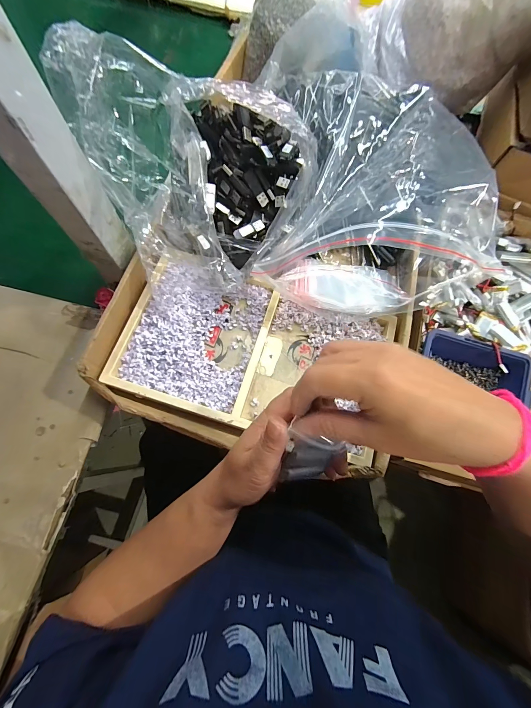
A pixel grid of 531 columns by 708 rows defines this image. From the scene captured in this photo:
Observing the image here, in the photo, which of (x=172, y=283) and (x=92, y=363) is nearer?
(x=92, y=363)

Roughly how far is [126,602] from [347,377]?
25.5 centimetres

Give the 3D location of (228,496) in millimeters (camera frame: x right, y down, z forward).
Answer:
(-29, 112, 228)

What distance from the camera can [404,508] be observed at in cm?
118.8

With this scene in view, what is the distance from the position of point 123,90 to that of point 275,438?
32.9 cm

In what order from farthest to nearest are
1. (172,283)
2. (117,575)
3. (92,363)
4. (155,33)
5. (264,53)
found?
(155,33) → (264,53) → (172,283) → (92,363) → (117,575)

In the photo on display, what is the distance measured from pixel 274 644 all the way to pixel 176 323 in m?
0.309

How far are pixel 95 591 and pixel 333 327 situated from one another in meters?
0.363

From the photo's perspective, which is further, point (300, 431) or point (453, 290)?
point (453, 290)

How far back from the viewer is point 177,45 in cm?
59.3

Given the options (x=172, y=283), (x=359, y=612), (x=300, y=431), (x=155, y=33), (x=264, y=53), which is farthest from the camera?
(x=155, y=33)

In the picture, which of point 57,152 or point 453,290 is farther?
point 453,290

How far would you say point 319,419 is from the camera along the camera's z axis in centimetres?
19.4

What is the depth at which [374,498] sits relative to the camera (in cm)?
103.6

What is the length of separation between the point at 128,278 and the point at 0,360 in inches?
7.97

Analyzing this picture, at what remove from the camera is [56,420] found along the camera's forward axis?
0.351 meters

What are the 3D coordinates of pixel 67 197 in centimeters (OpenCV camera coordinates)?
(-17.2, -13.6, 25.1)

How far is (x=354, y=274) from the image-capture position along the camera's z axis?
0.382 meters

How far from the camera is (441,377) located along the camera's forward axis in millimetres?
170

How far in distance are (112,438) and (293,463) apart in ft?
3.265

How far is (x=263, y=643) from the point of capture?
0.191 metres

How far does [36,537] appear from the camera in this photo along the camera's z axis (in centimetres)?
30.9

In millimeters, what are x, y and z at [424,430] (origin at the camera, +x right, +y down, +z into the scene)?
(86, 41, 156)
